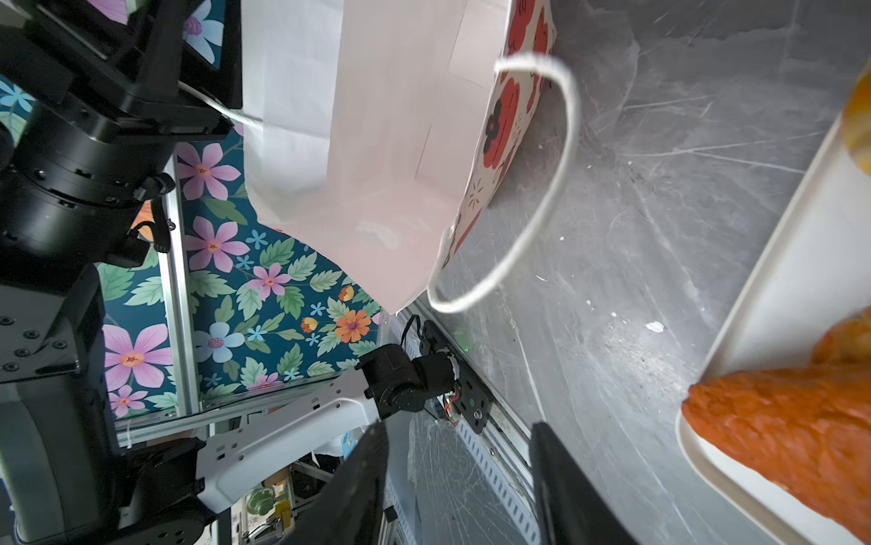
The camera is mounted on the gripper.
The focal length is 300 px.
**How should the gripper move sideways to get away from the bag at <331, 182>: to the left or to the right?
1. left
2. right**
2

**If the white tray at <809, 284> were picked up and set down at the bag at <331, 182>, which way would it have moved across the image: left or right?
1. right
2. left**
2

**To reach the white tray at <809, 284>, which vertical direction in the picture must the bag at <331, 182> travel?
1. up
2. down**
2

